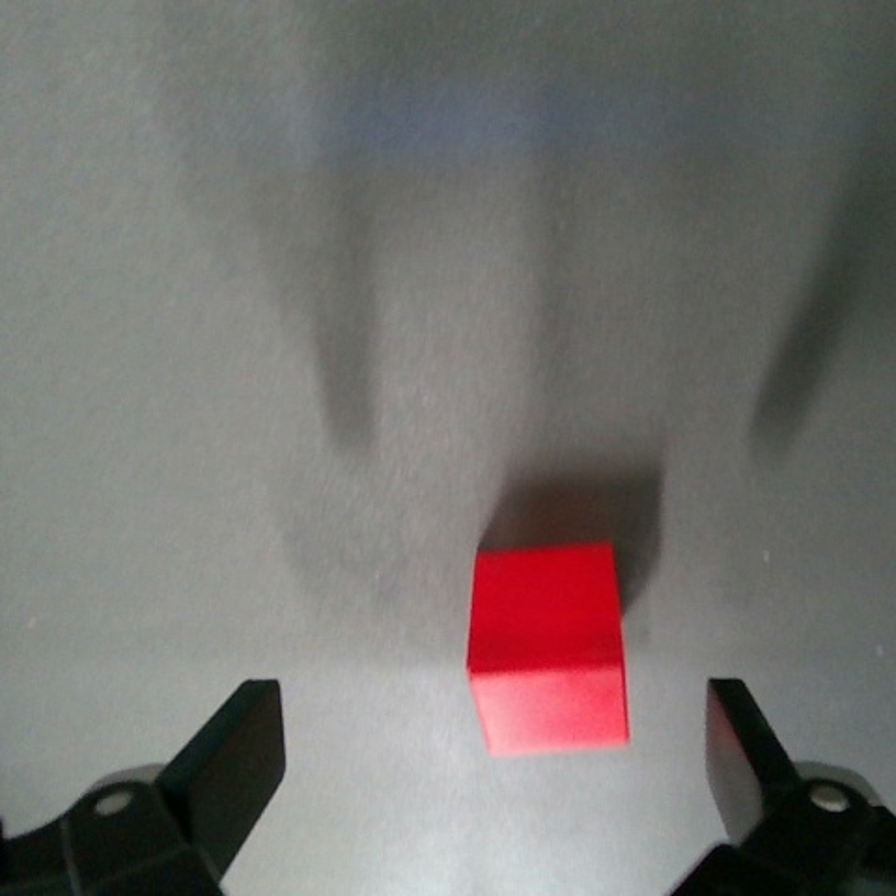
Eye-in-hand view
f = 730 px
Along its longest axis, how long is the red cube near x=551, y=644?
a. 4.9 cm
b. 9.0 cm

a. 4.9 cm

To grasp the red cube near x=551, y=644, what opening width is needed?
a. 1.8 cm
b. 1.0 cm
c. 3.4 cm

c. 3.4 cm

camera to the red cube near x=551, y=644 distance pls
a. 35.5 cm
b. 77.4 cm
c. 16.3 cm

c. 16.3 cm

